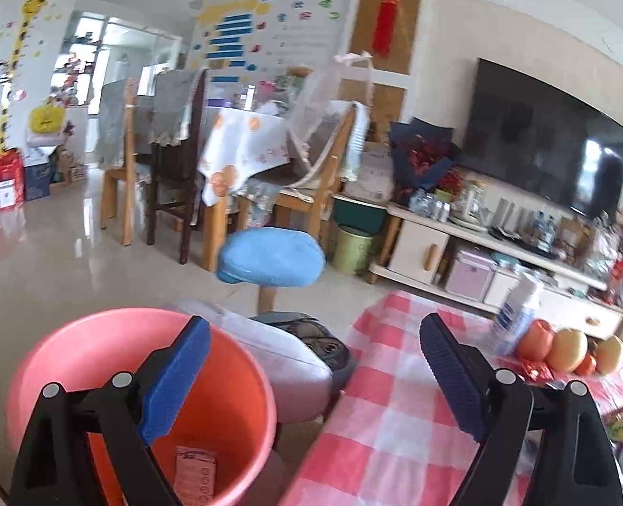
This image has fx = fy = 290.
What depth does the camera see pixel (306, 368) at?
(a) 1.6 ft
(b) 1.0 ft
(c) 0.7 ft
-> b
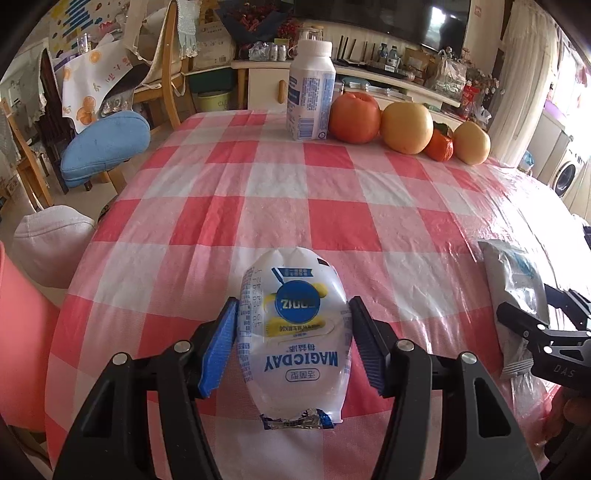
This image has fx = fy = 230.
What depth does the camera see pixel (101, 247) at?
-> 0.5 ft.
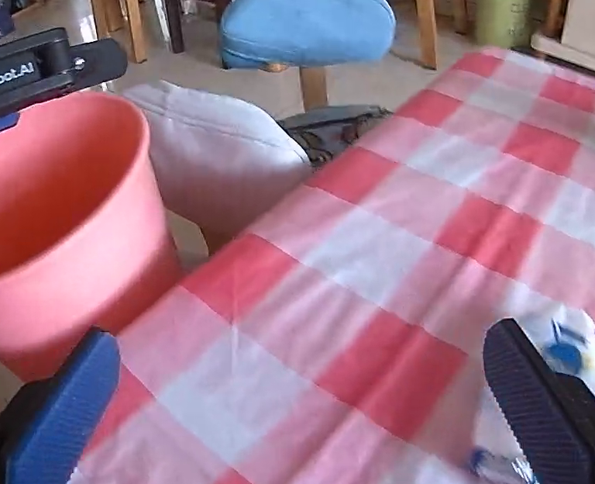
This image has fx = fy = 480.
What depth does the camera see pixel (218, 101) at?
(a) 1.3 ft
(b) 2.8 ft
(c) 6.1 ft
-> a
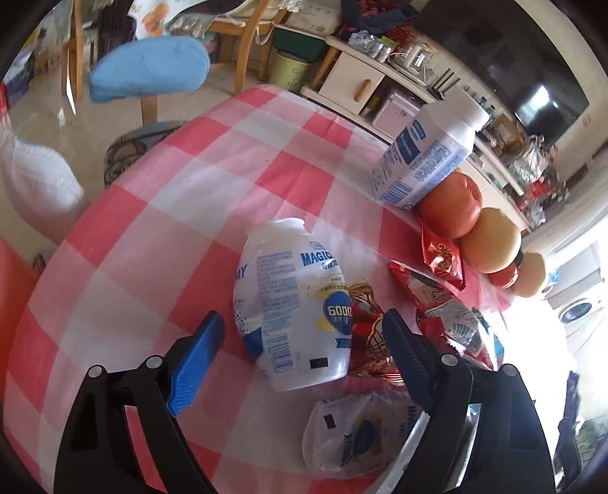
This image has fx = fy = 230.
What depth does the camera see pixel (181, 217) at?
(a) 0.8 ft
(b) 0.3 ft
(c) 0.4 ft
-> c
